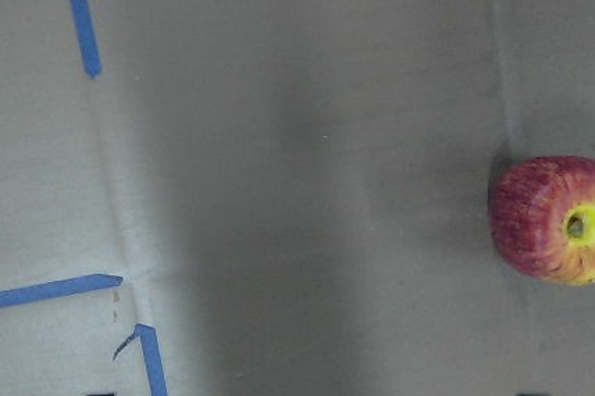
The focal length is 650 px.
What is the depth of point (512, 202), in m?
0.349
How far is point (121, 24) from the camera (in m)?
0.362
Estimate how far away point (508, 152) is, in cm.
38.9
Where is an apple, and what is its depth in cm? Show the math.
Location: (558, 207)
Endpoints: (559, 156), (559, 282)
Span in pixels = 282 - 156 = 126 px
Physical span ≈ 6.7 cm
Distance from the camera = focal length · physical span / span in pixels = 650 · 6.7 / 126 = 34.6 cm
